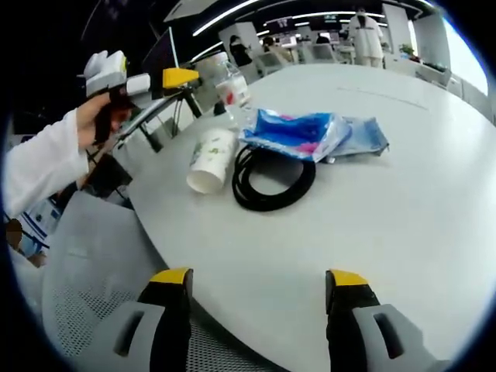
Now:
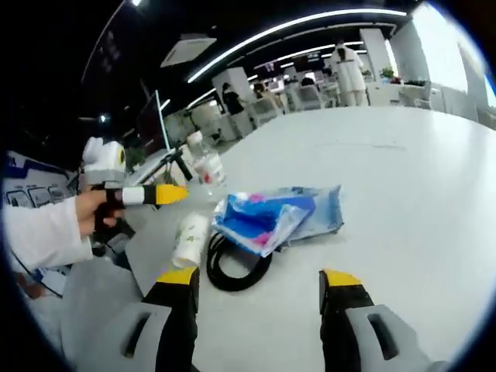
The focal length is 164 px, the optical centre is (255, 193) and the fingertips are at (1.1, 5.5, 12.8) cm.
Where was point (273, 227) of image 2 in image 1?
[321, 135]
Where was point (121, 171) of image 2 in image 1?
[125, 76]
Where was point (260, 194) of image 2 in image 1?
[291, 115]
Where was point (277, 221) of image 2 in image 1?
[327, 127]
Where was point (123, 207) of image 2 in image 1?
[128, 101]
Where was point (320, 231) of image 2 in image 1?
[365, 150]
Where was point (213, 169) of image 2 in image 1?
[237, 89]
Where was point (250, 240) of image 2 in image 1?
[292, 148]
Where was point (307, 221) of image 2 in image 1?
[347, 141]
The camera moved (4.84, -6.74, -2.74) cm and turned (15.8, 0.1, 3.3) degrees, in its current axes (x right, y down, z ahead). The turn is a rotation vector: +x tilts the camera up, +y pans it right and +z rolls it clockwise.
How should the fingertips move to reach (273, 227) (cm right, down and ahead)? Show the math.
Match in image 1: (321, 135)
Lens distortion: too large to triangulate
Depth by eye ≈ 21.8 cm
Right of the camera = (x - centre x) * depth / focal length = (273 - 255) * 21.8 / 164 = 2.4 cm
Down from the camera = (y - centre y) * depth / focal length = (227 - 193) * 21.8 / 164 = 4.5 cm
Offset = (right, down, depth) - fingertips = (2.4, 4.5, 21.8) - (1.1, 5.5, 12.8) = (1.3, -1.0, 9.0) cm
Between the fingers? no
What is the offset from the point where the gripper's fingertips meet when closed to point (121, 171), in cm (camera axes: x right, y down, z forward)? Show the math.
Match in image 1: (125, 76)
Lens distortion: too large to triangulate
Depth by eye ≈ 20.0 cm
Right of the camera ≈ -22.0 cm
Down from the camera ≈ -3.6 cm
Offset = (right, down, depth) - fingertips = (-22.0, -3.6, 20.0) - (1.1, 5.5, 12.8) = (-23.1, -9.1, 7.2) cm
Between the fingers? no
